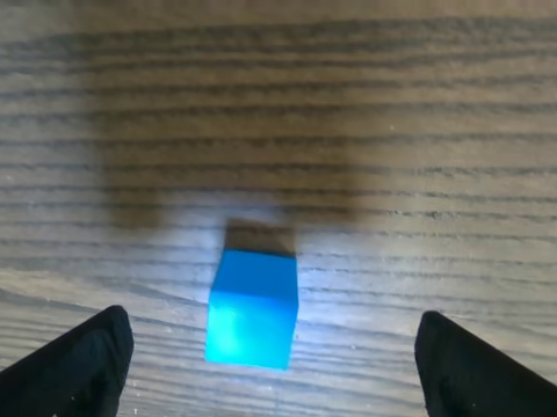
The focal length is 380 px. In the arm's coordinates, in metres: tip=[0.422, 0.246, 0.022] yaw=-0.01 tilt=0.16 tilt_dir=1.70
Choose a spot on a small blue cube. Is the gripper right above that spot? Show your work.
Small blue cube: at (253, 307)
Where the gripper would land: (273, 306)
Gap right in the picture: about -0.006 m
Gap up in the picture: about 0.000 m
Picture right, in the arm's axes = (cos(yaw), sin(yaw)) = (cos(-0.01), sin(-0.01)) = (1.000, -0.010)
Picture up, in the arm's axes = (-sin(yaw), cos(yaw)) = (0.010, 1.000)
Move = gap right * picture right + gap up * picture up = -0.006 * (1.000, -0.010) + 0.000 * (0.010, 1.000) = (-0.006, 0.000) m
New position = tip + move = (0.422, 0.246) + (-0.006, 0.000) = (0.416, 0.246) m
Distance to move = sqrt((-0.006)^2 + 0.000^2) = 0.006 m
Lined up (within 0.02 m)? 0.006 < 0.02, so yes
